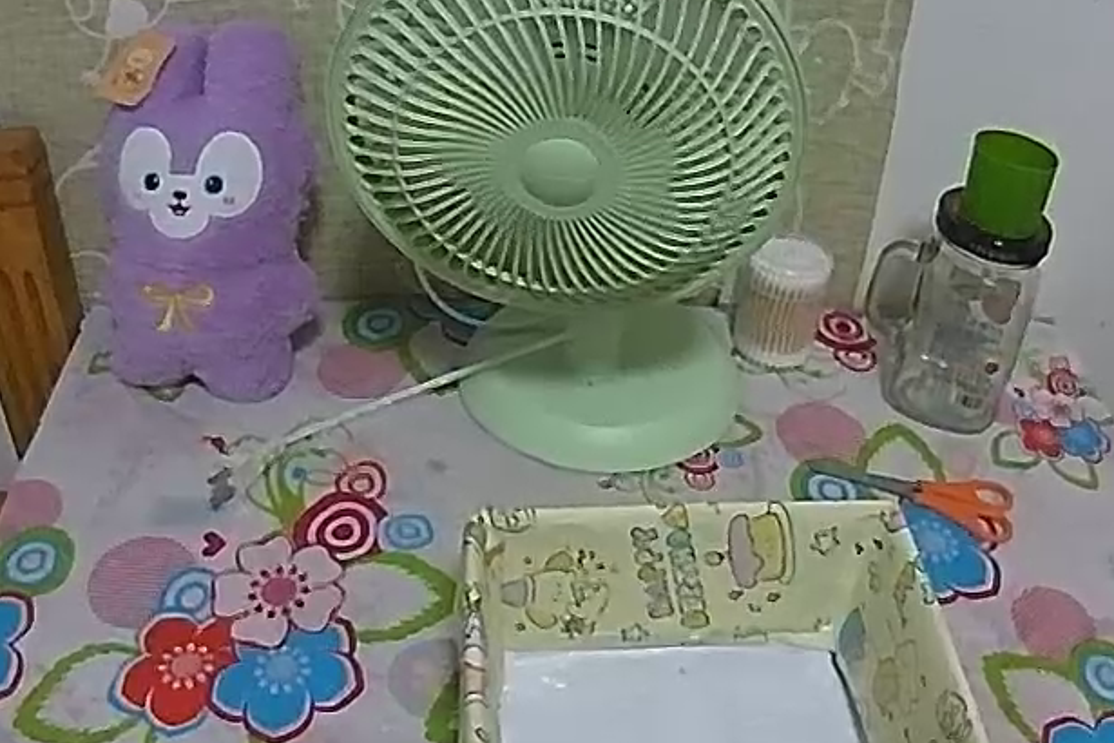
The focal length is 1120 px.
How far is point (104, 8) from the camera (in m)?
0.626
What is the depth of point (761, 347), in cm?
70.7
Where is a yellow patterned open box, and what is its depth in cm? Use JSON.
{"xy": [701, 714], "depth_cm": 49.4}
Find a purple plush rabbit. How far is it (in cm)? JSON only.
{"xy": [211, 214], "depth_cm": 62.0}
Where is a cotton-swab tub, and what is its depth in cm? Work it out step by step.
Position in the image: (785, 298)
Edges: (759, 364), (801, 237)
Apparent size = √((801 − 759)² + (364 − 237)²) = 134 px
Real size ≈ 8.7 cm
Distance = focal length × real size / apparent size = 1120 × 8.7 / 134 = 72.7 cm
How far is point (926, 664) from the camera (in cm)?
42.4
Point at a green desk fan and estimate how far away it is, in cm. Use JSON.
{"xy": [564, 171], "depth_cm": 46.6}
